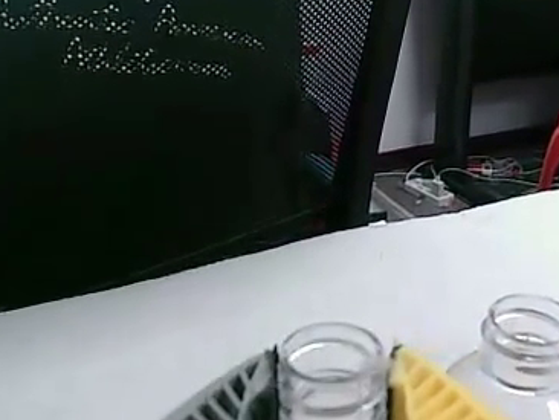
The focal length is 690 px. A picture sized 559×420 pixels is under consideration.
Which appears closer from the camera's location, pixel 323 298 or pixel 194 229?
pixel 323 298

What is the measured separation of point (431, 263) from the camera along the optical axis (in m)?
0.357

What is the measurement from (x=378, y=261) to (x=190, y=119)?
0.589 ft

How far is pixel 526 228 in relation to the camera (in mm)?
380

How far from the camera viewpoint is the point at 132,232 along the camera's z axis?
19.92 inches

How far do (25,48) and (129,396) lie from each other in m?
0.226

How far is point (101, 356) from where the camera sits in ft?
1.031

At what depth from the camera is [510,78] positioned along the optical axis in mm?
1923

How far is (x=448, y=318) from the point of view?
0.313 m

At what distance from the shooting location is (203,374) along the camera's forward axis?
11.65 inches

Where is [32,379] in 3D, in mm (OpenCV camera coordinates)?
(-104, 72, 305)

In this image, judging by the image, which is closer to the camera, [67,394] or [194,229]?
[67,394]

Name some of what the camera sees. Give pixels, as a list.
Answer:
- open bottle [332, 385]

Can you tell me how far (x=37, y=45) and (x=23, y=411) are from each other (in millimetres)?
220

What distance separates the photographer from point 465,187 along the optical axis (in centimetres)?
179.1

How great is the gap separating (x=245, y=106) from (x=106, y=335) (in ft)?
0.673

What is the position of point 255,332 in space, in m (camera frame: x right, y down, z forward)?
(-0.011, 0.056, 0.319)

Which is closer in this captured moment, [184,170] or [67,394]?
[67,394]
